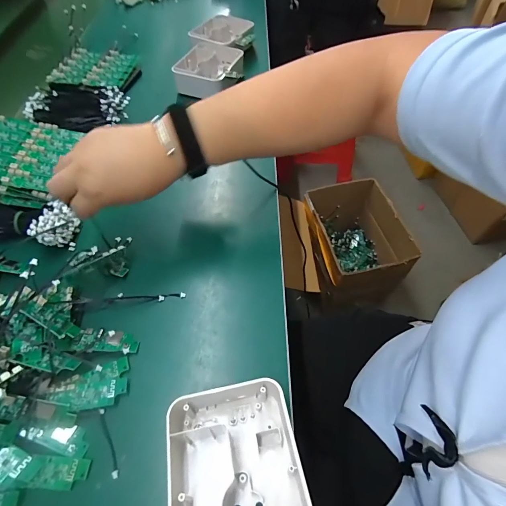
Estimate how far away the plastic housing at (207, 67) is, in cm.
58.3
